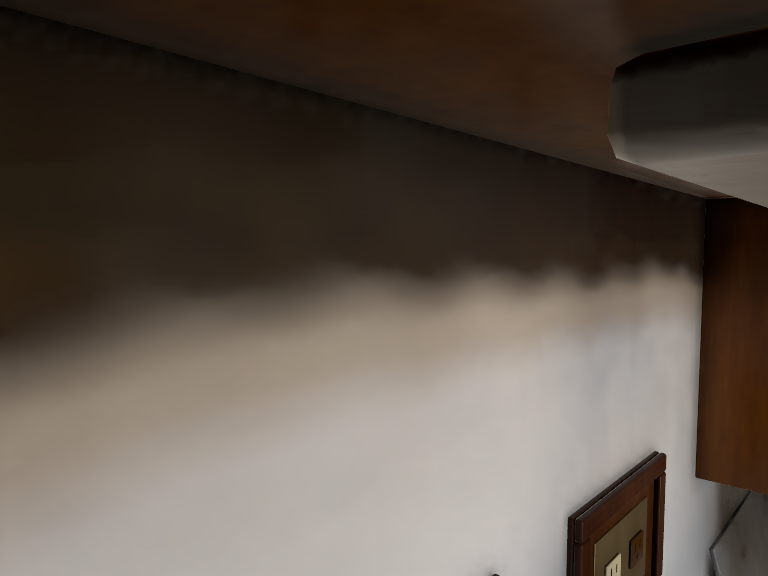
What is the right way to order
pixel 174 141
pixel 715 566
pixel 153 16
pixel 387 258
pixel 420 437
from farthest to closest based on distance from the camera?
pixel 715 566 > pixel 420 437 > pixel 387 258 > pixel 174 141 > pixel 153 16

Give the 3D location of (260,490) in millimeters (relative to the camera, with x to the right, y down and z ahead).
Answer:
(-53, 88, 255)

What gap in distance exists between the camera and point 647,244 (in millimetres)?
614

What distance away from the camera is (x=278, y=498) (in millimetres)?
262

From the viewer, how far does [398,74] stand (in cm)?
24.0

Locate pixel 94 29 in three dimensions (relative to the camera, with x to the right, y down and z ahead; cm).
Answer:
(-9.5, -8.5, 19.3)

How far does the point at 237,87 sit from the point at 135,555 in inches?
7.17

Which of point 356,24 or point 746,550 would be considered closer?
point 356,24

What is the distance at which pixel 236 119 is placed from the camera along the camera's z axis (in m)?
0.237

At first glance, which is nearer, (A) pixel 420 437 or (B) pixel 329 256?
(B) pixel 329 256

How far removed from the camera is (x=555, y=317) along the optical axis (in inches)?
18.15

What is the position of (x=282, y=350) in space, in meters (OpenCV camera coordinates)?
(-0.045, 0.028, 0.260)

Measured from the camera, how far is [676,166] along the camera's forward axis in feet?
0.693

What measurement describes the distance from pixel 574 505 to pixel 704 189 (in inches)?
15.40

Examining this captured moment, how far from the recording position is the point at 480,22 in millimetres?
185

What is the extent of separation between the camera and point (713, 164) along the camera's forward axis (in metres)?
0.206

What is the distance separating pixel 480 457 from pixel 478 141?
8.04 inches

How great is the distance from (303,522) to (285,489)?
2.2cm

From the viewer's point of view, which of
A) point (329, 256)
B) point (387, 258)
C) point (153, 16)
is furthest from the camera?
point (387, 258)

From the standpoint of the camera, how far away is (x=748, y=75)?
0.578ft

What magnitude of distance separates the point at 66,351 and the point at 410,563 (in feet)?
0.758

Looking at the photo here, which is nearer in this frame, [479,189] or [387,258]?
[387,258]

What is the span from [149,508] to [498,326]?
25.0 cm
